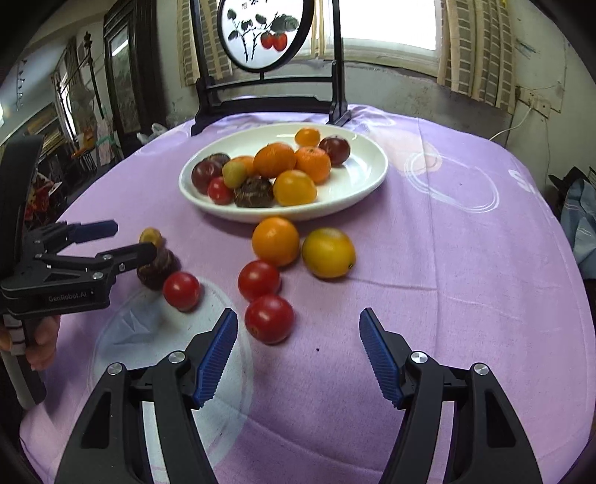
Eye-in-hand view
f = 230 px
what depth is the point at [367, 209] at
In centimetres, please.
22.7
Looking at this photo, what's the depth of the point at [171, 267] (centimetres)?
18.5
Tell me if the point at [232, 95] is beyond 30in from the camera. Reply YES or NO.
YES.
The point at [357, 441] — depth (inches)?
3.8
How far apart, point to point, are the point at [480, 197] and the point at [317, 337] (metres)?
0.272
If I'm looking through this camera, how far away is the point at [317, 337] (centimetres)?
14.5
